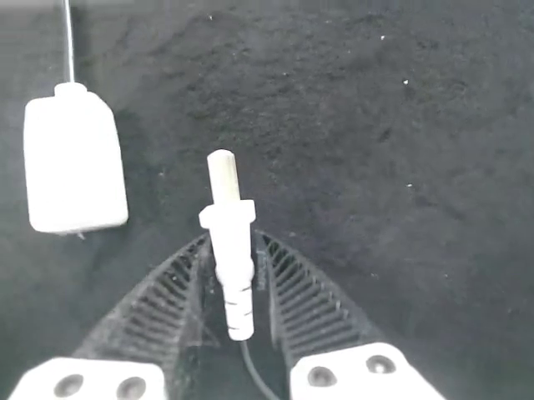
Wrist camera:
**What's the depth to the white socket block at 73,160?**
approx. 13.3 cm

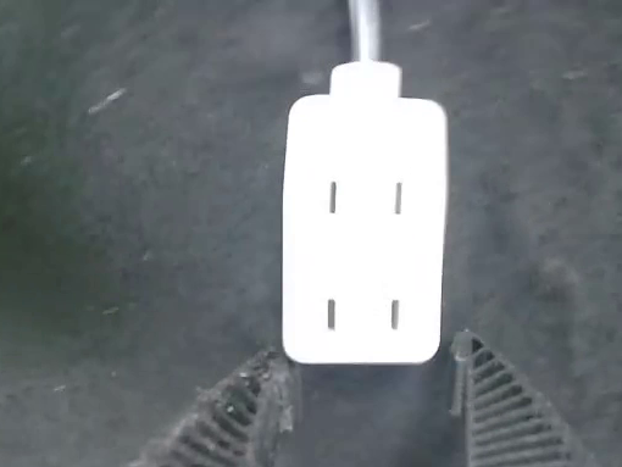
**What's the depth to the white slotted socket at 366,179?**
approx. 10.4 cm

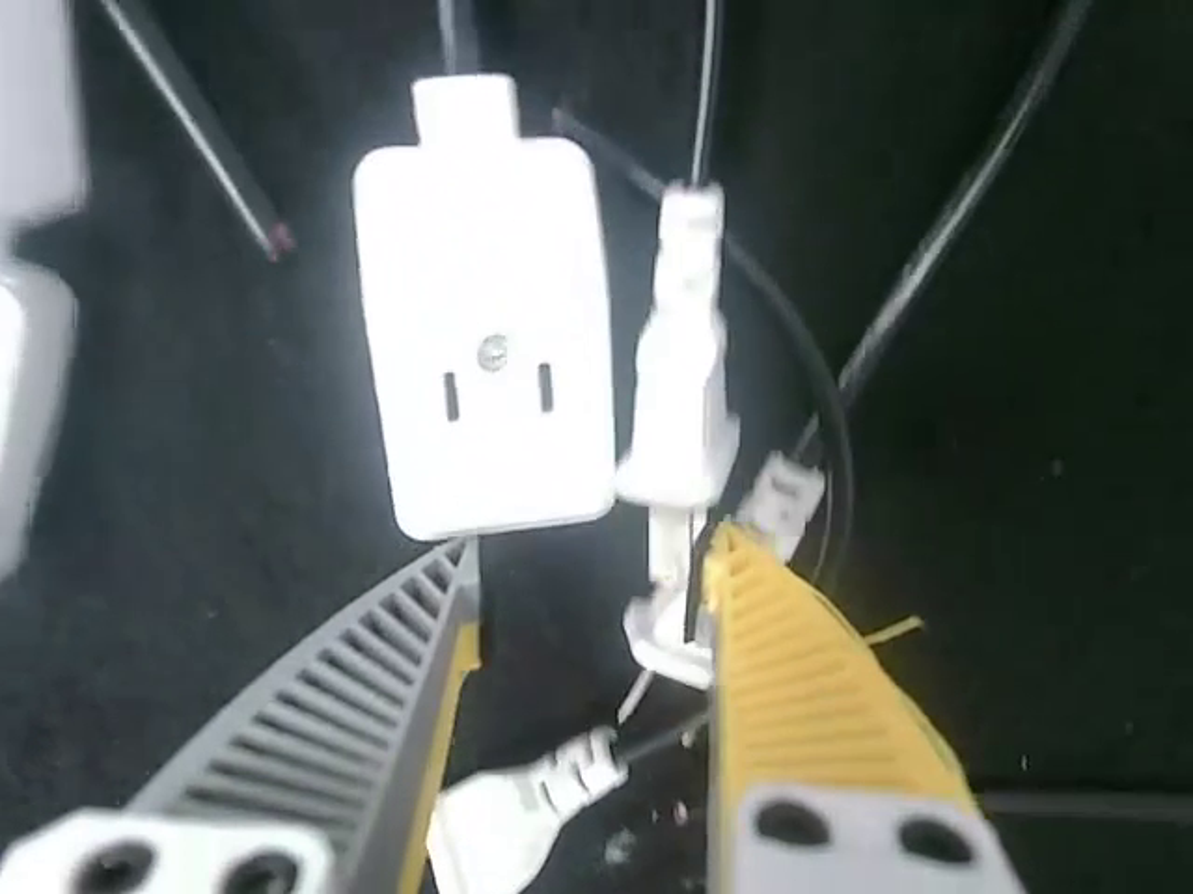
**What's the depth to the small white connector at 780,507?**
approx. 12.8 cm

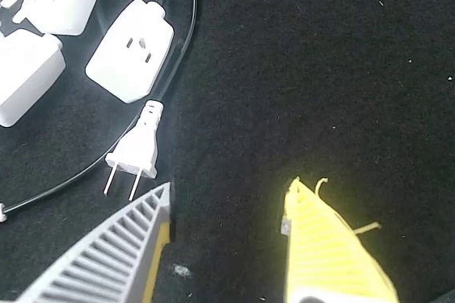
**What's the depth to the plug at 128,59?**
approx. 18.3 cm

